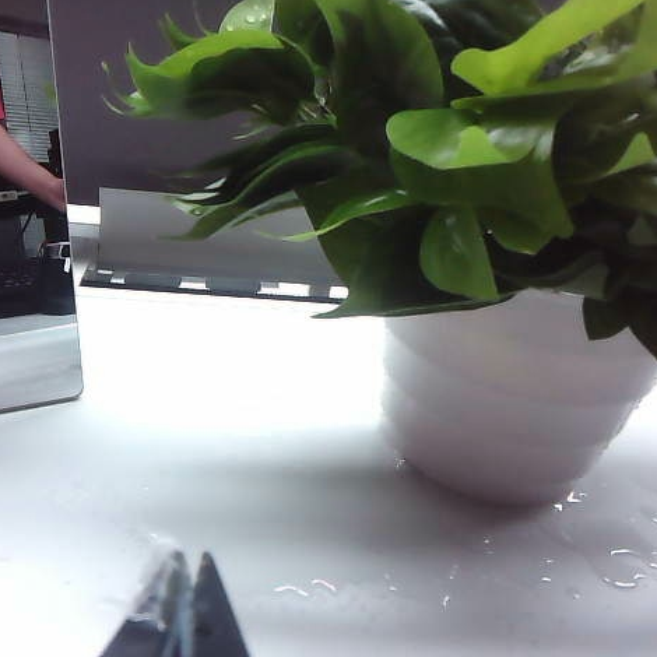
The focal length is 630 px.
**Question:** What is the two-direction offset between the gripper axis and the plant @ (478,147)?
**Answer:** Right by 7.4 cm, then up by 3.4 cm

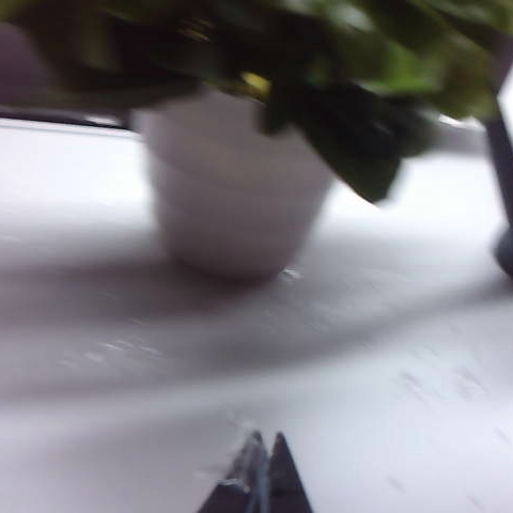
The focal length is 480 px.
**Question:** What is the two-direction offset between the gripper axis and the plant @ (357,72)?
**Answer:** Right by 2.3 cm, then up by 5.5 cm

